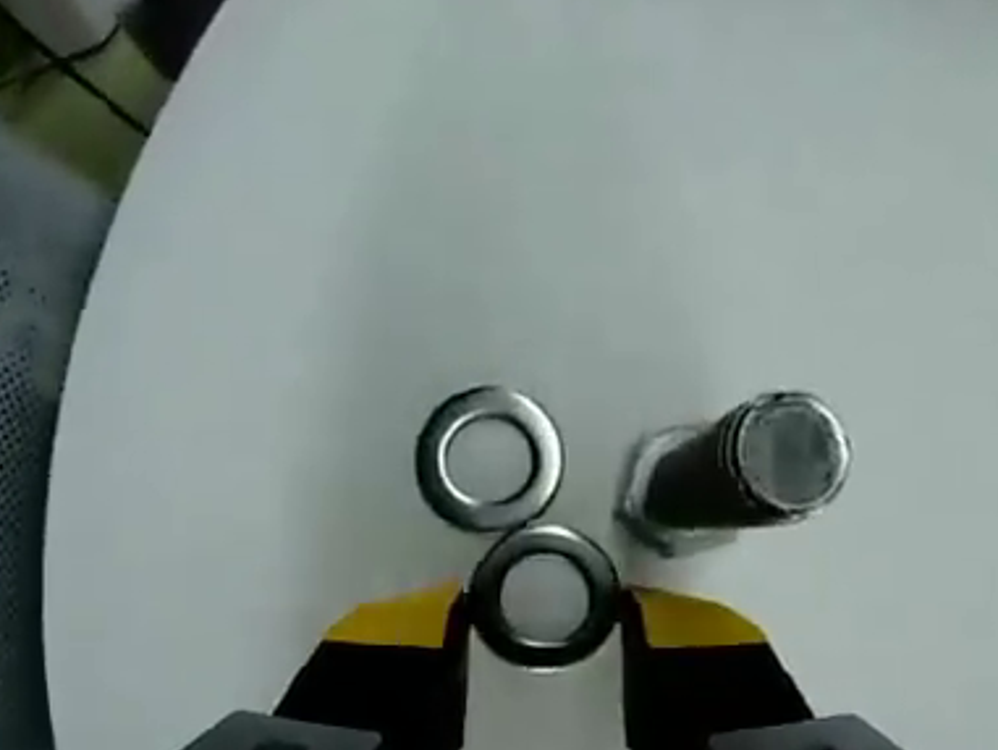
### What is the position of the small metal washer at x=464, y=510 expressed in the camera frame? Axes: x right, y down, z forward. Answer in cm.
(-1.4, 3.9, 13.2)

